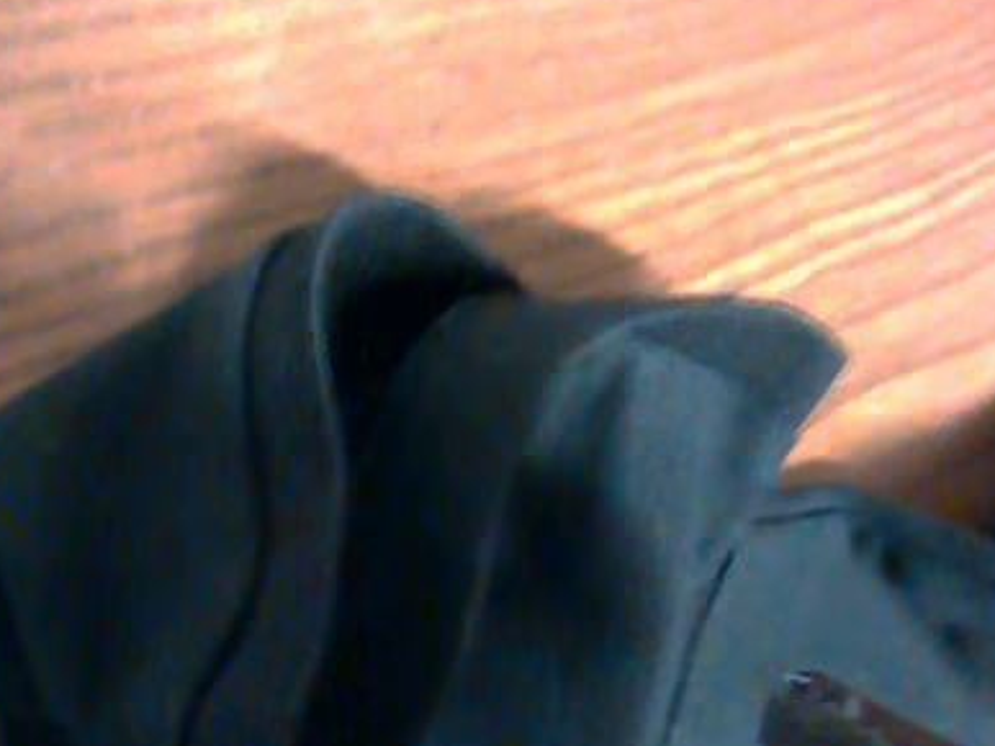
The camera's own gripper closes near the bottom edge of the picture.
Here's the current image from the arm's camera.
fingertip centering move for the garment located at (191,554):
left by 0.9 inches, up by 0.5 inches
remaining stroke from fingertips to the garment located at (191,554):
0.6 inches
